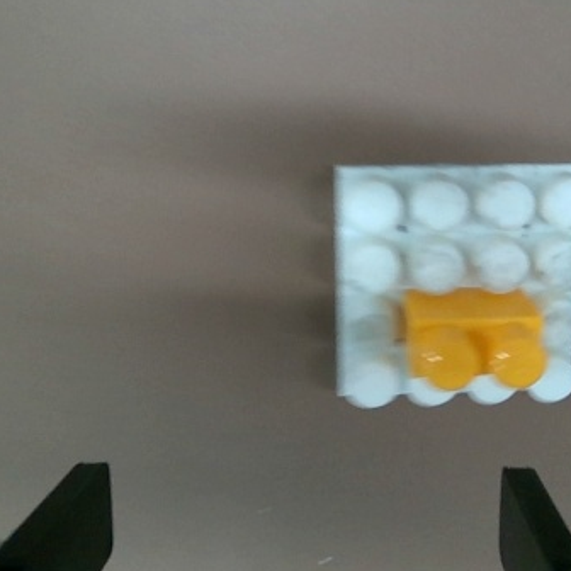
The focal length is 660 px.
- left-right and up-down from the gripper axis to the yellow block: 0.06 metres to the right, 0.00 metres up.
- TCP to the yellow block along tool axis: 0.14 metres.
